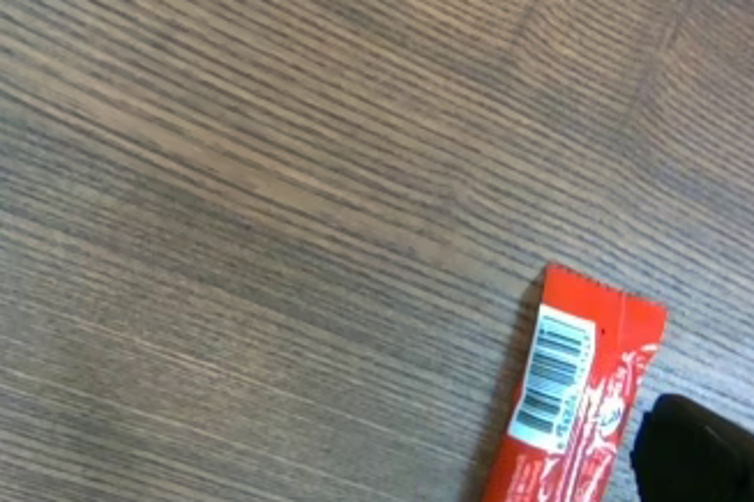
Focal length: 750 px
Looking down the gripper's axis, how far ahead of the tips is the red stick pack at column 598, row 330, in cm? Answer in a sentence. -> The axial distance from the jaws to the red stick pack at column 598, row 330 is 8 centimeters.
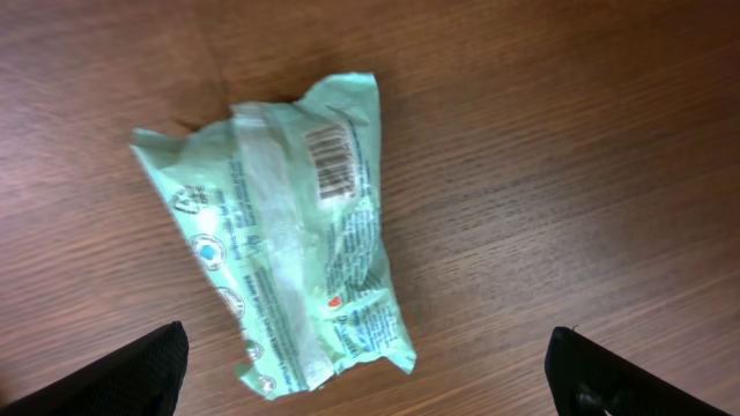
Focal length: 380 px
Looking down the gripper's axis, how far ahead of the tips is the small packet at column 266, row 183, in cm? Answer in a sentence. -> The axial distance from the jaws to the small packet at column 266, row 183 is 4 centimeters.
